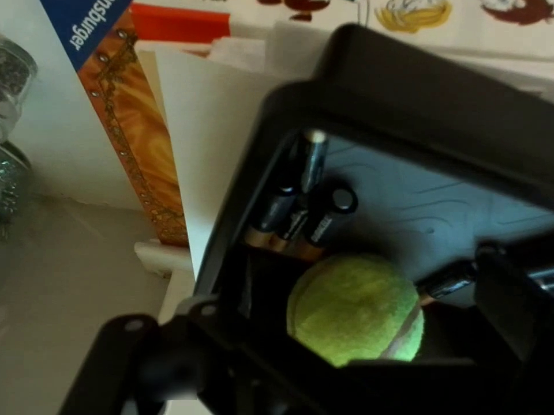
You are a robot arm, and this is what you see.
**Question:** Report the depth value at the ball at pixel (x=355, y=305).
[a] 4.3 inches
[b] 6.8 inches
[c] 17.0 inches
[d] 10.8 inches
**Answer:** b

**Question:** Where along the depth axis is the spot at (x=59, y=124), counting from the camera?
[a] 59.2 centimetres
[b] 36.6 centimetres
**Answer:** b

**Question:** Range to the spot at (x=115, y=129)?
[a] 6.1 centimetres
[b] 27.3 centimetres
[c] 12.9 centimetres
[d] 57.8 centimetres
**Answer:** b

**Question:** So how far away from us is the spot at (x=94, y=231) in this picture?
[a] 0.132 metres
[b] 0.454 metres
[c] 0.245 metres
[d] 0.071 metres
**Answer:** b

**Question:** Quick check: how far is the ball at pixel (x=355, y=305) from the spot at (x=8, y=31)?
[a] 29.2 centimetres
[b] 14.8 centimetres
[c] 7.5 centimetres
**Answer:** a

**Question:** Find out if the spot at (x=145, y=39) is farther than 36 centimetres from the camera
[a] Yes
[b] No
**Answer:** b

